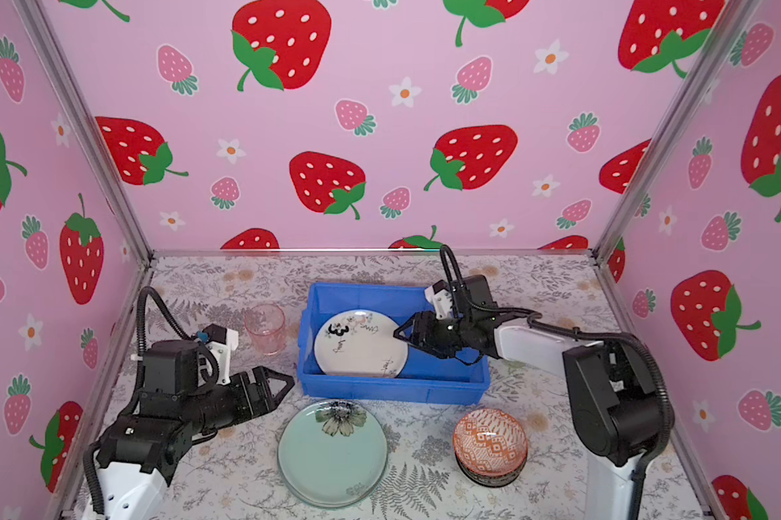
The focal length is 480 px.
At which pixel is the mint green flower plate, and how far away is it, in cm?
(331, 454), 89.3 cm
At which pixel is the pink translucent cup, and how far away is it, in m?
(267, 328), 1.089 m
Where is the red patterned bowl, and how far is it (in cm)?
(491, 444), 83.9 cm
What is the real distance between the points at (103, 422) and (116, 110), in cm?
62.8
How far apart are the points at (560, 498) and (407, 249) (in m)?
0.679
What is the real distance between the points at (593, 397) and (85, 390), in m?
0.972
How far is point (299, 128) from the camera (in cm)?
101.1
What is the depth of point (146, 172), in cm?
109.0
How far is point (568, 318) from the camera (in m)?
1.115
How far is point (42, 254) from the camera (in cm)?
87.2
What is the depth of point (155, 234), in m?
1.229
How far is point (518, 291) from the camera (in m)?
1.165
